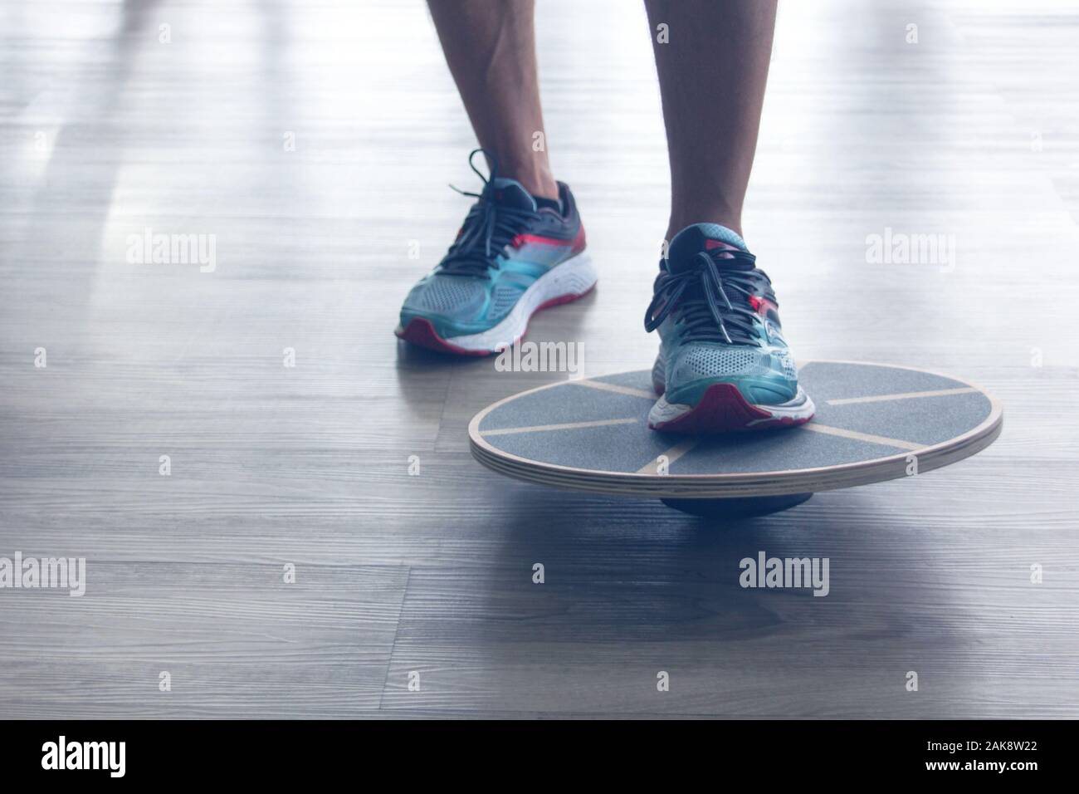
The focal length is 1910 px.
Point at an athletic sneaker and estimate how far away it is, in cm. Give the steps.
Pixel: (720, 340)
Endpoints: (691, 226), (739, 429)
Apparent span = √((739 − 691)² + (429 − 226)²) = 209 px
Real span ≈ 15.5 cm
Distance = focal length × real span ÷ apparent span = 1910 × 15.5 ÷ 209 = 141.7 cm
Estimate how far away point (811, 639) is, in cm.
127.0
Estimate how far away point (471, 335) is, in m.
1.669
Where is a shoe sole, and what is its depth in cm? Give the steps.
Pixel: (519, 315)
Endpoints: (405, 340), (594, 273)
Apparent span = √((594 − 405)² + (340 − 273)²) = 201 px
Real span ≈ 18.4 cm
Distance = focal length × real span ÷ apparent span = 1910 × 18.4 ÷ 201 = 174.8 cm
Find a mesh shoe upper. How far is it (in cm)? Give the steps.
Pixel: (495, 258)
Endpoints: (402, 325), (568, 189)
Apparent span = √((568 − 402)² + (325 − 189)²) = 215 px
Real span ≈ 19.5 cm
Distance = focal length × real span ÷ apparent span = 1910 × 19.5 ÷ 215 = 173.2 cm
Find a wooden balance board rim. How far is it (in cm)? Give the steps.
Pixel: (736, 481)
Endpoints: (477, 459), (999, 433)
Apparent span = √((999 − 477)² + (459 − 433)²) = 523 px
Real span ≈ 35.7 cm
Distance = focal length × real span ÷ apparent span = 1910 × 35.7 ÷ 523 = 130.4 cm
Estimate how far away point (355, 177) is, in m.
2.178
